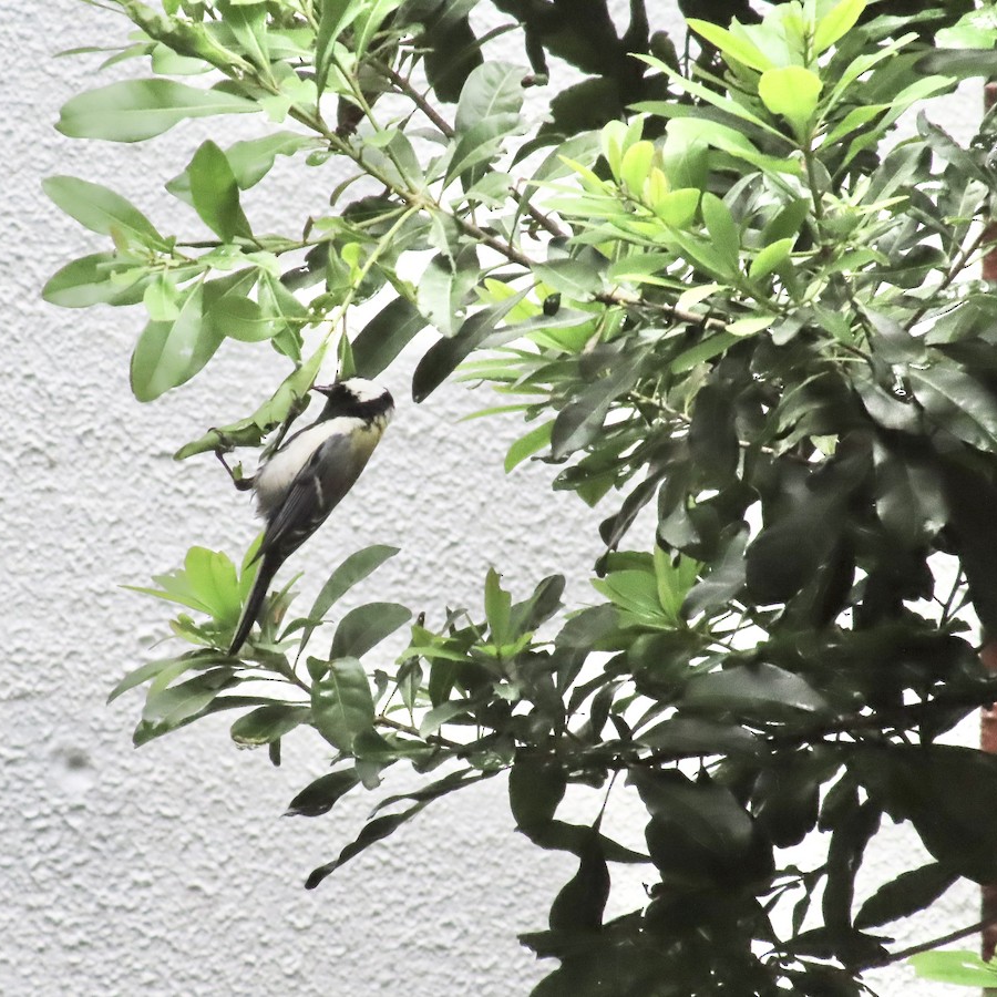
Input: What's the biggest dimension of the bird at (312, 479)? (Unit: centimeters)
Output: 13.7
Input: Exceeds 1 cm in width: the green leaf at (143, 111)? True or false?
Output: true
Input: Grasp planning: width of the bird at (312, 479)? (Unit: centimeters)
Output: 3.7
